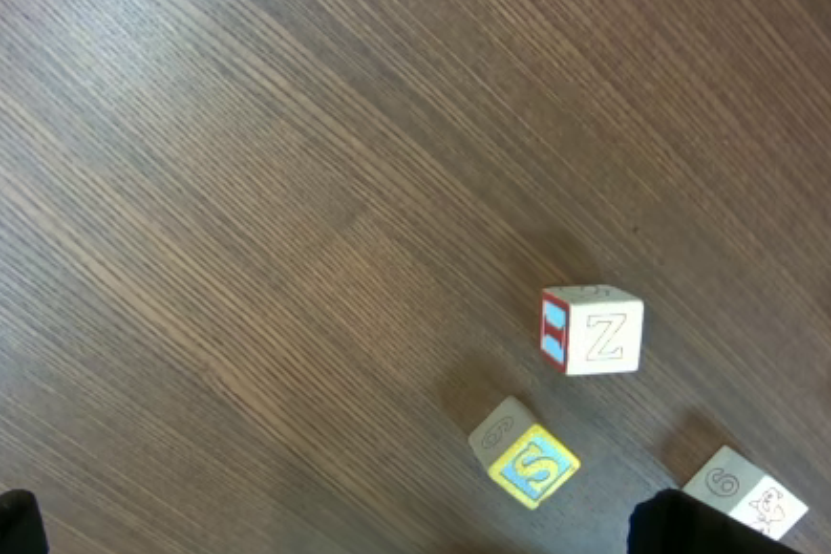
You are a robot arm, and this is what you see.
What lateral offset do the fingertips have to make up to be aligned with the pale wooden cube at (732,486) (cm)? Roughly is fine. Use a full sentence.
To line the gripper up with the pale wooden cube at (732,486), it needs to move 17 centimetres right.
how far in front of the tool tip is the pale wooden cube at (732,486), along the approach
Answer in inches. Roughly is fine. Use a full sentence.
Counting only the direction the gripper points, the pale wooden cube at (732,486) is ahead of the jaw tips by 6 inches.
